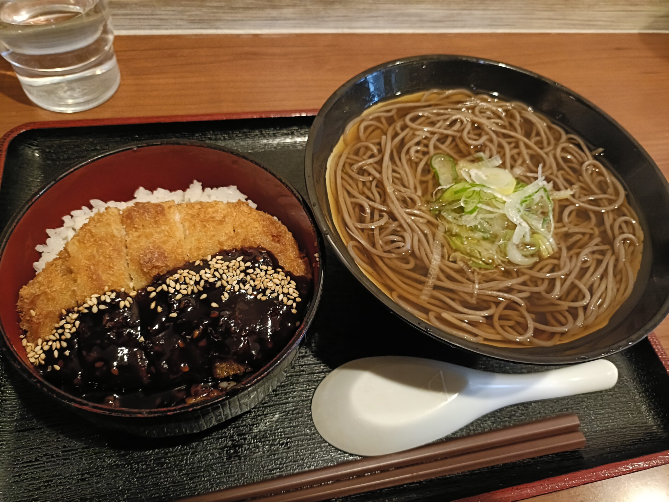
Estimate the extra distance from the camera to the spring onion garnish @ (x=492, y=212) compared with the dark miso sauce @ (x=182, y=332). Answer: Around 5.3 centimetres
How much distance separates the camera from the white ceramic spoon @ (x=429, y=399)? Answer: Around 25.5 centimetres
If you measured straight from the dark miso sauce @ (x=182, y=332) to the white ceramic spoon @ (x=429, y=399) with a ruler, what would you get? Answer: Around 12.3 centimetres
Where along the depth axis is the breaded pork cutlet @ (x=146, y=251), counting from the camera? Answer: Around 25.2 centimetres
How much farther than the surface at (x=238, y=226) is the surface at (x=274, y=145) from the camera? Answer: Around 7.1 centimetres
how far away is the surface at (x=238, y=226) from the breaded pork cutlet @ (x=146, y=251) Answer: Around 4.7 centimetres
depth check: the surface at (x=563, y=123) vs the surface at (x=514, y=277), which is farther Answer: The surface at (x=563, y=123)
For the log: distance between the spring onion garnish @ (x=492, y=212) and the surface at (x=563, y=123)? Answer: Around 10.4 centimetres
